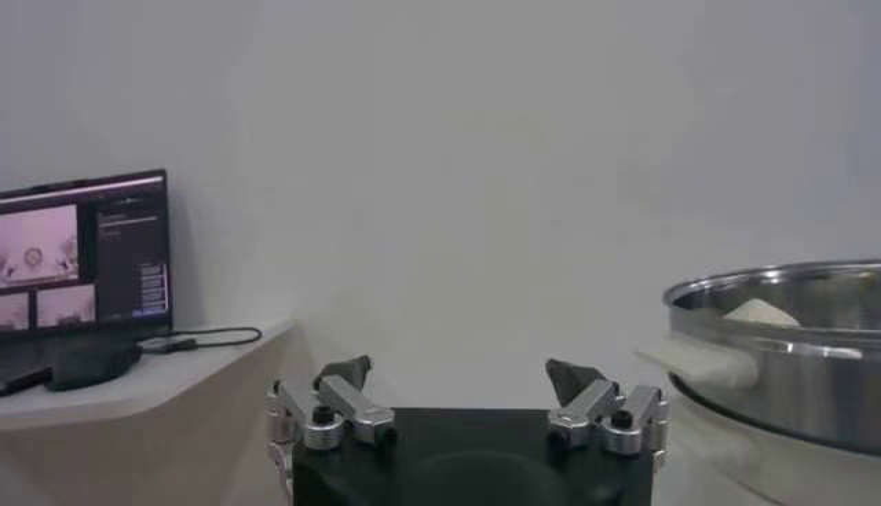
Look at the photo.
The laptop near (84,228) lies at a distance from the handle near (710,365) of about eighty-four centimetres.
The physical length of the handle near (710,365) comes to roughly eight centimetres.
From where the picture was taken, the laptop is about sixty-nine centimetres away.
